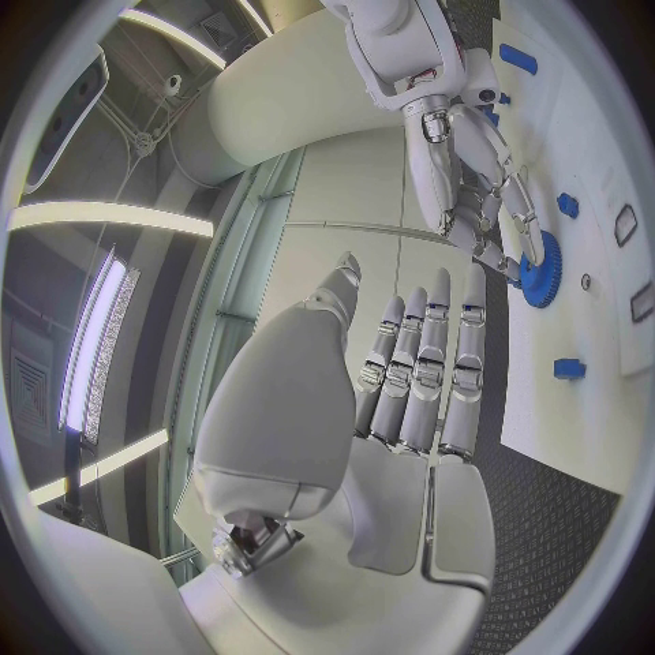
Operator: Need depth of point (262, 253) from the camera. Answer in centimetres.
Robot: 185
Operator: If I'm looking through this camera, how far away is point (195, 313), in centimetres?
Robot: 163
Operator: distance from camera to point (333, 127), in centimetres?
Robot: 111
